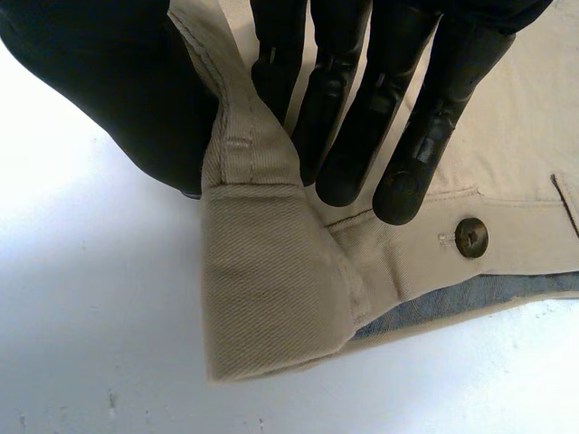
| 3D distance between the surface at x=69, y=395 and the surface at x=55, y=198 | 6 cm. |
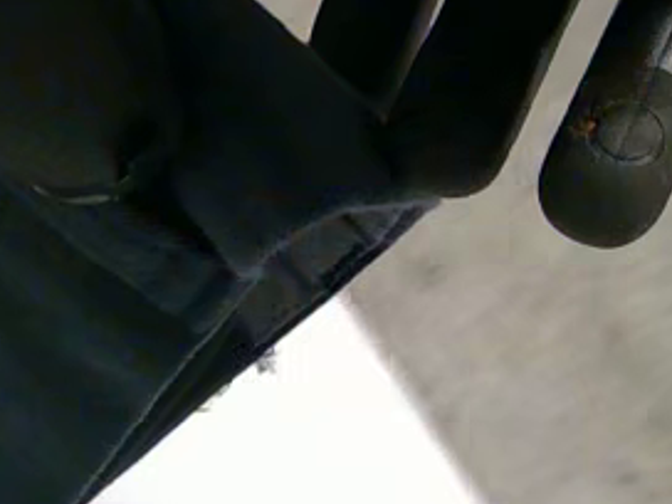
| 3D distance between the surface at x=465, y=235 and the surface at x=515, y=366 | 10 cm. |
